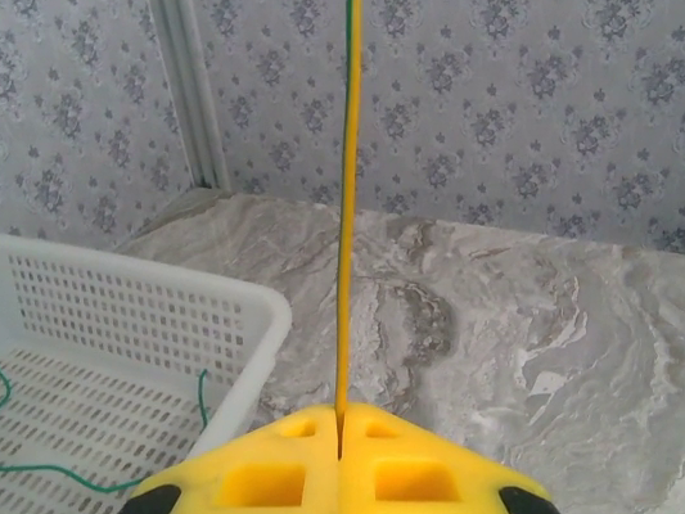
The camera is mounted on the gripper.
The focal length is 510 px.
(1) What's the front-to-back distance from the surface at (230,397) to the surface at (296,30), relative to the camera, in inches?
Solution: 13.2 inches.
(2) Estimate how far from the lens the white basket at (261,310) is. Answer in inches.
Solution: 14.5 inches.
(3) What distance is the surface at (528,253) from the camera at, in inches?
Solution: 22.1 inches.
